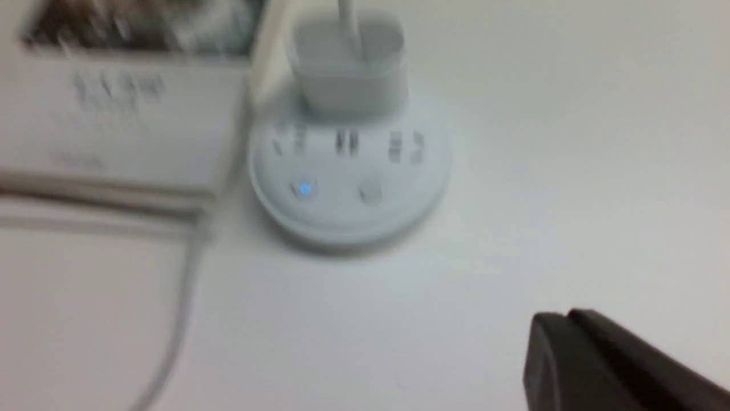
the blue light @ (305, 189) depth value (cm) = 32.8
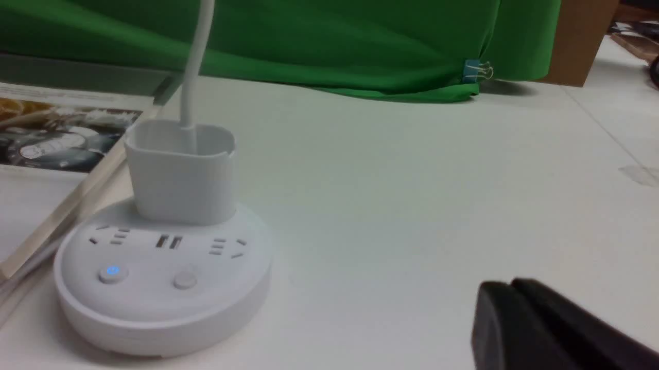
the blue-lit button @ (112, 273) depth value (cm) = 27.8
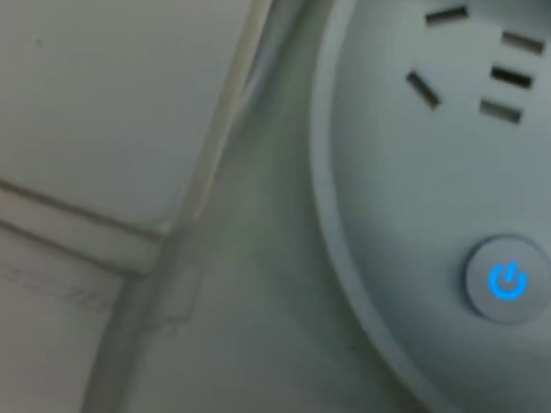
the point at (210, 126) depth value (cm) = 15.9
